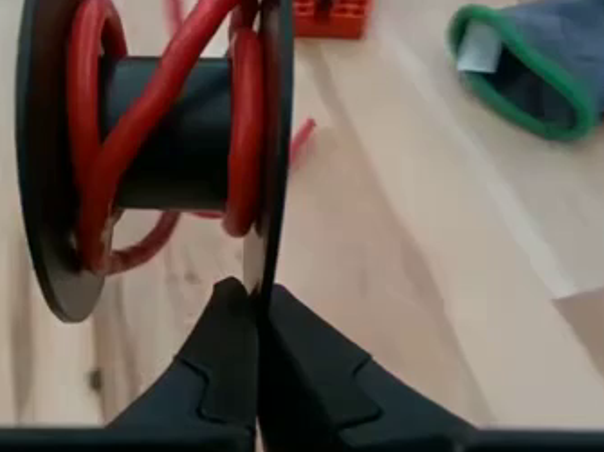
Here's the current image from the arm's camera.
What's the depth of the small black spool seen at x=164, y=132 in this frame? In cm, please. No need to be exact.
10cm from the camera.

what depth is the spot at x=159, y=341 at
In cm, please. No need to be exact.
It's 22cm away.

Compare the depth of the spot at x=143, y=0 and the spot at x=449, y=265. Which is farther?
The farther one is the spot at x=143, y=0.

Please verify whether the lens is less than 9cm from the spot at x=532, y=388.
No

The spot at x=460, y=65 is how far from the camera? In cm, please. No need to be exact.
29cm, roughly.

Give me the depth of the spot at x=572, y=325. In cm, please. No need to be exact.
Close to 22cm.

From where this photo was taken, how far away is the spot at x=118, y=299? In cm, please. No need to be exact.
I'd estimate 23cm.

